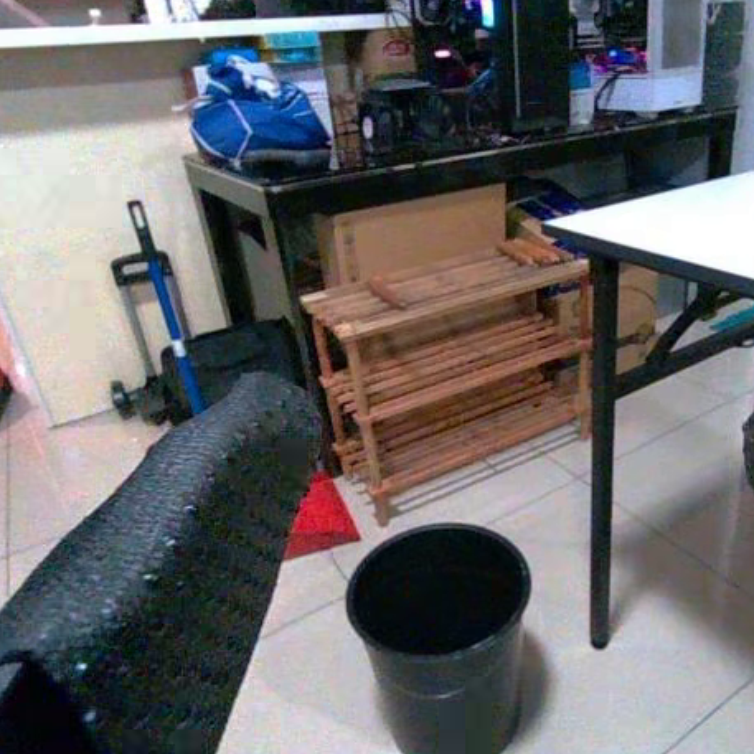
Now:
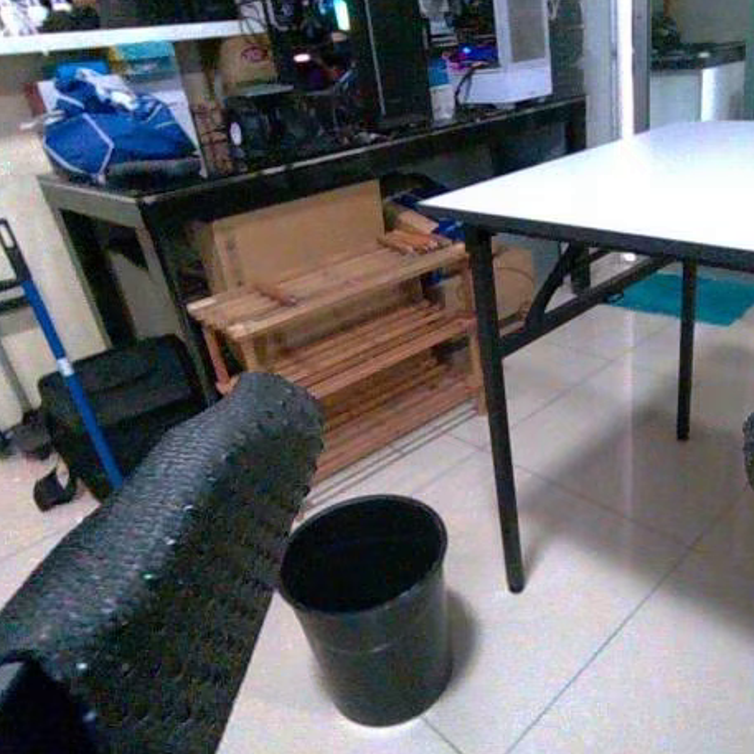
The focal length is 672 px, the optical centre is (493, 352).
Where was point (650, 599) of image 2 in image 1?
[752, 685]
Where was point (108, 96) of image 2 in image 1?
[253, 83]
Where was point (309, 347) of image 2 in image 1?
[415, 350]
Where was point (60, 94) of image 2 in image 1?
[211, 80]
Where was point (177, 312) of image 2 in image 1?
[289, 302]
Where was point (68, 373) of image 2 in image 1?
[178, 352]
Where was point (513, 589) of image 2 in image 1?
[596, 645]
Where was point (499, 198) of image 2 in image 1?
[625, 225]
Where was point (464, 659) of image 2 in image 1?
[532, 719]
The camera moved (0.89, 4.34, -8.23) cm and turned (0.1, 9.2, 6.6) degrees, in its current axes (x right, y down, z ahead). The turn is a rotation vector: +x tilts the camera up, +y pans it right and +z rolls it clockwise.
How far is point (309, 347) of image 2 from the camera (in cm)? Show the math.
Match in image 1: (415, 350)
Lens distortion: small
Corrected for the turn = (415, 350) rotated by (-0.1, -9.2, -6.6) degrees = (303, 367)
Parallax in y = 367 − 347 = 20 px
Pixels from centre = 367 − 352 = 15 px
Depth = (focal length × move down − pixels from centre × move ahead) / parallax = (672 × 4.34 − 15 × (-8.23)) / 20 = (2916.48 − (-123.45)) / 20 = 3039.93 / 20 = 152.0 cm
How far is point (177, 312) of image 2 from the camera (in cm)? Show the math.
Match in image 1: (289, 302)
Lens distortion: small
Corrected for the turn = (289, 302) rotated by (-0.1, -9.2, -6.6) degrees = (159, 332)
Parallax in y = 332 − 312 = 20 px
Pixels from centre = 332 − 352 = -20 px
Depth = (focal length × move down − pixels from centre × move ahead) / parallax = (672 × 4.34 − (-20) × (-8.23)) / 20 = (2916.48 − 164.6) / 20 = 2751.88 / 20 = 137.6 cm
